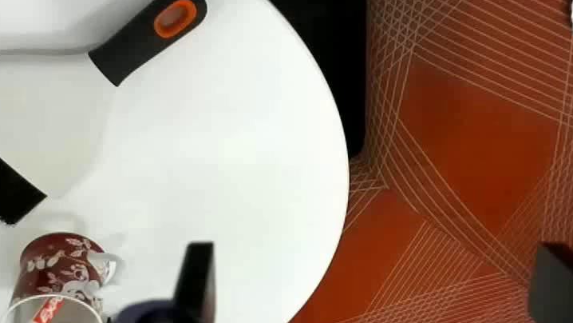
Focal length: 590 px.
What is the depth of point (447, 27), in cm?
82.1
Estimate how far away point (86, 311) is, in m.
0.568
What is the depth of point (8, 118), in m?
0.507
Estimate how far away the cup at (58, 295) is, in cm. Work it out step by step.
Actual span ≈ 8.7 cm
Opposite edges: (15, 284), (102, 307)
Span in the image = √((102 - 15)² + (307 - 284)²) = 90 px
Distance = focal length × actual span / span in the image = 590 × 8.7 / 90 = 57.0 cm
